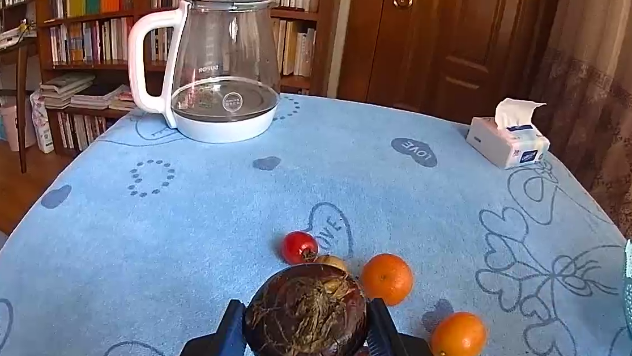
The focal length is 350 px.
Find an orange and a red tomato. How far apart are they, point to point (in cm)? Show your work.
Orange: at (387, 278), depth ≈ 24.6 cm
Red tomato: at (298, 247), depth ≈ 27.3 cm
Gap across the image ≈ 6.8 cm
Depth gap = 27.3 - 24.6 = 2.7 cm
Straight-line distance = √(gap across the image² + depth gap²) = √(6.8² + 2.7²) = 7.3 cm
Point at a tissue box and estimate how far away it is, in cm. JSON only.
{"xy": [519, 145], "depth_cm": 44.9}
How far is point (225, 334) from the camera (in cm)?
9.9
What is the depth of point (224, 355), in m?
0.092
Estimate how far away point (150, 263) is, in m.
0.259
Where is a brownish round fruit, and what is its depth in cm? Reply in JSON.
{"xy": [304, 321], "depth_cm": 11.0}
